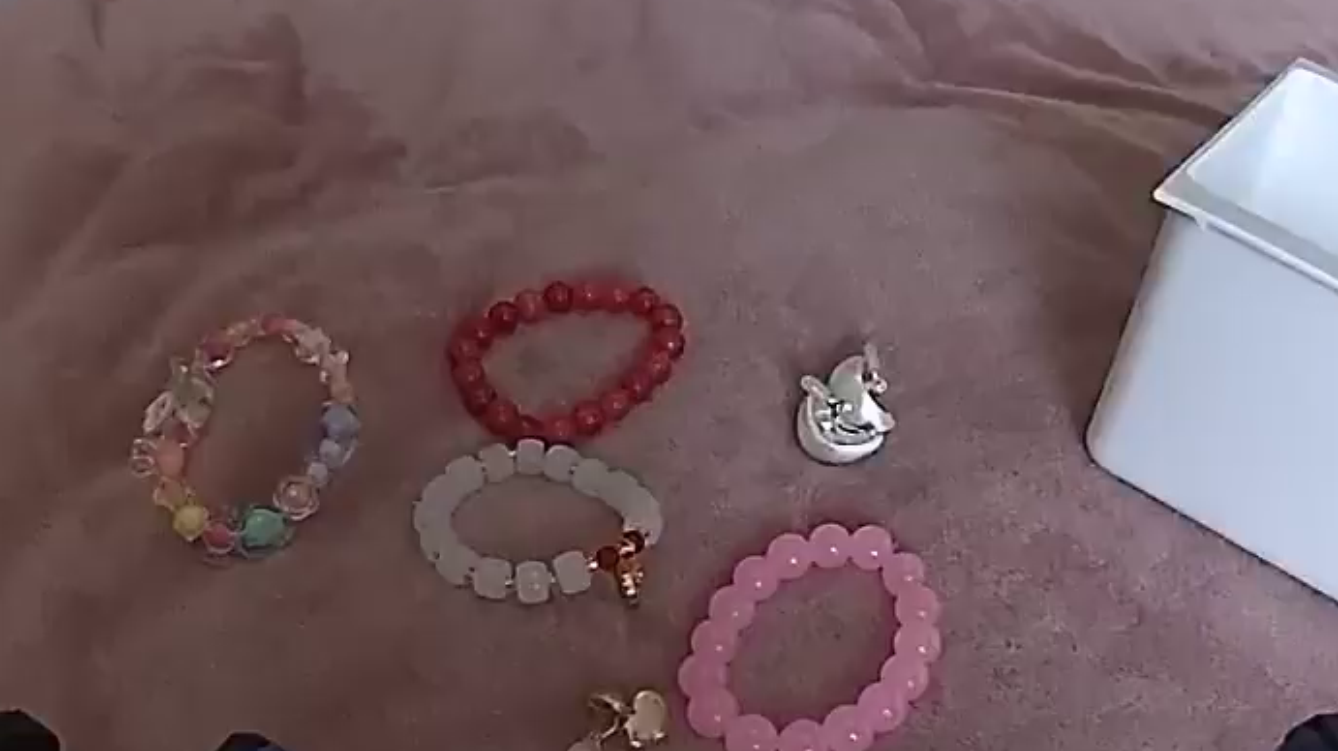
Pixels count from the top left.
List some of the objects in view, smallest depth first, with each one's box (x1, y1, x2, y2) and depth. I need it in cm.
1. white bead bracelet: [414, 437, 662, 606], 30.4 cm
2. multicolored bead bracelet: [130, 317, 362, 561], 30.9 cm
3. red bead bracelet: [447, 281, 687, 443], 35.8 cm

